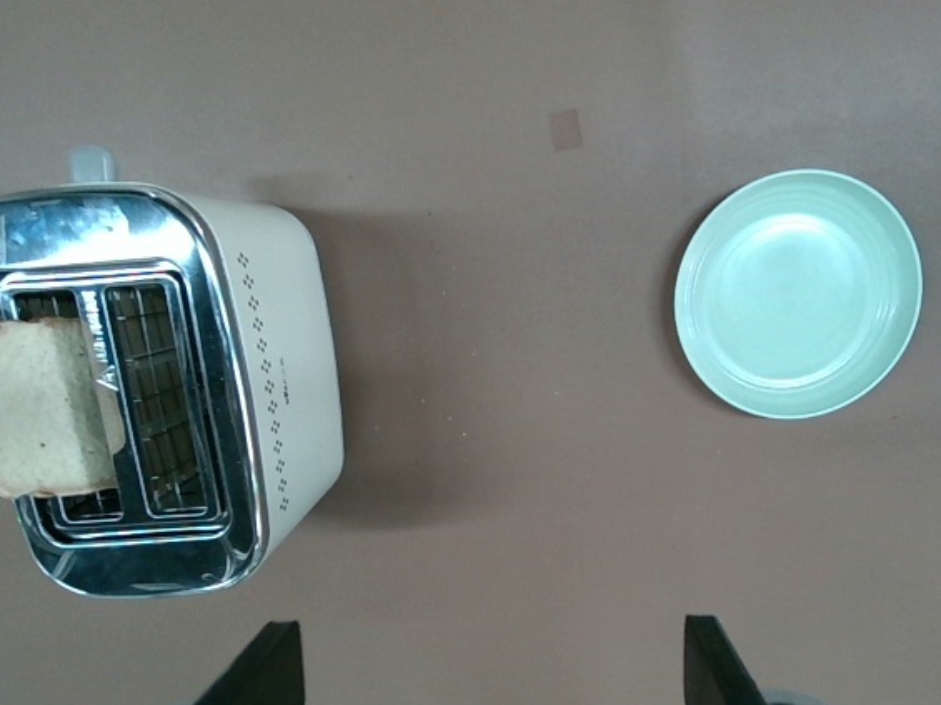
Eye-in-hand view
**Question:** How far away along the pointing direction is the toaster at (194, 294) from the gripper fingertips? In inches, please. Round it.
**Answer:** The toaster at (194, 294) is 8 inches ahead.

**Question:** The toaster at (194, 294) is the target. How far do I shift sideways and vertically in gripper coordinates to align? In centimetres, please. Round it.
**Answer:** Shift 18 centimetres to the left and 10 centimetres up.

